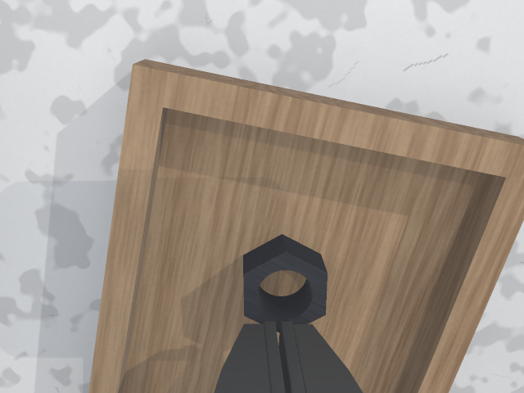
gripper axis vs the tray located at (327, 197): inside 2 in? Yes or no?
Yes

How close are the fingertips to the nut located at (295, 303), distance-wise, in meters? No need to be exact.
Approximately 0.01 m

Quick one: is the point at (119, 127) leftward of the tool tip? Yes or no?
Yes

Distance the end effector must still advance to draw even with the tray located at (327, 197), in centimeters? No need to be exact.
Approximately 1 cm

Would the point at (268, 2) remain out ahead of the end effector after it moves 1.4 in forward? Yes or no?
No

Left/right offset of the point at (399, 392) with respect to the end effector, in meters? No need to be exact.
0.03 m to the right

